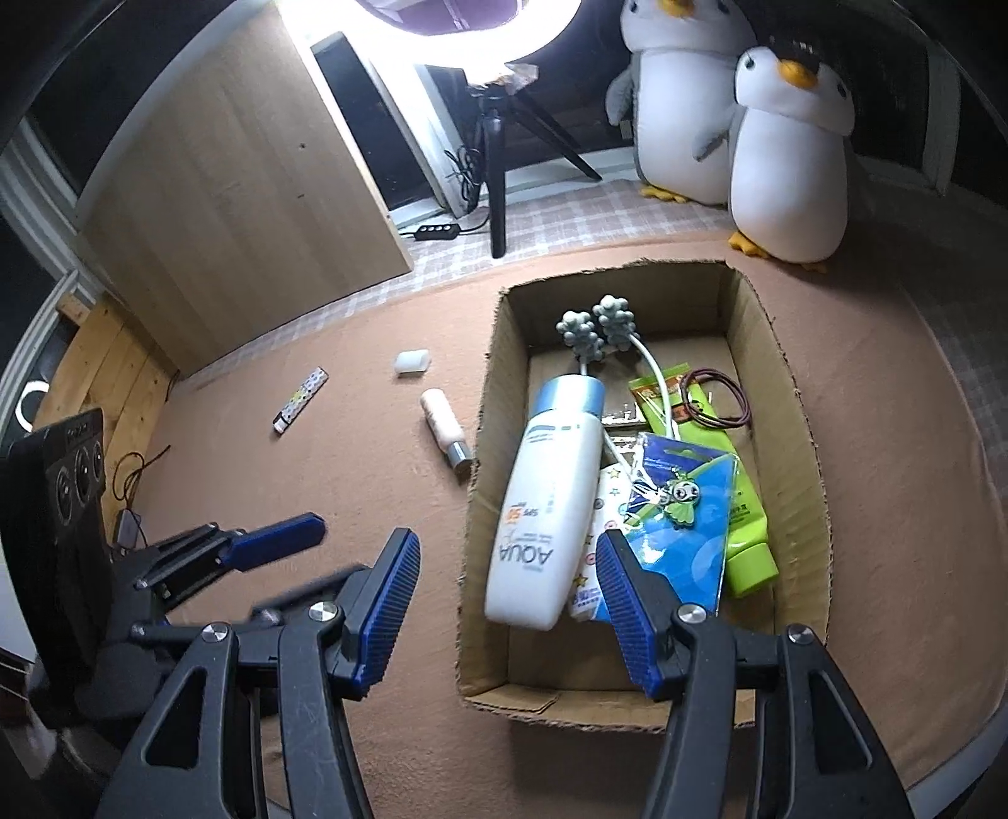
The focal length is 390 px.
[INFO] width across the blue-capped bottle: 4.4 centimeters
[INFO] closest to lens, the cardboard box or the blue-capped bottle: the blue-capped bottle
